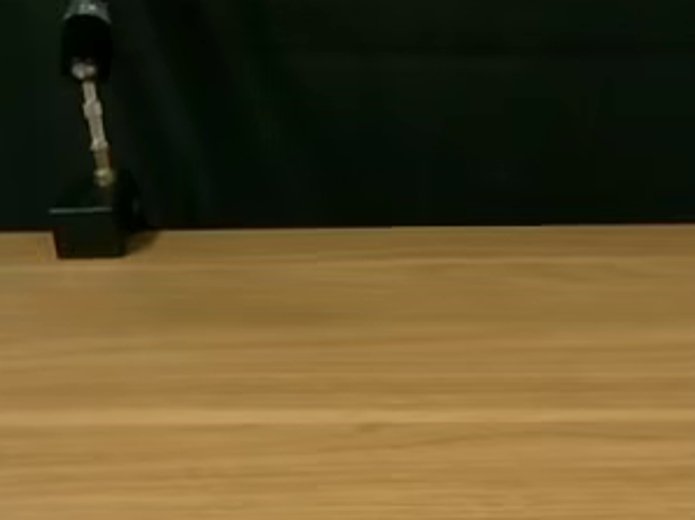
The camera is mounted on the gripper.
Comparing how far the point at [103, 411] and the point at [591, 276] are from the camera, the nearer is the point at [103, 411].
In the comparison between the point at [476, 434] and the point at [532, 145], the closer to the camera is the point at [476, 434].
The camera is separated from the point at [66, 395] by forty-five centimetres.
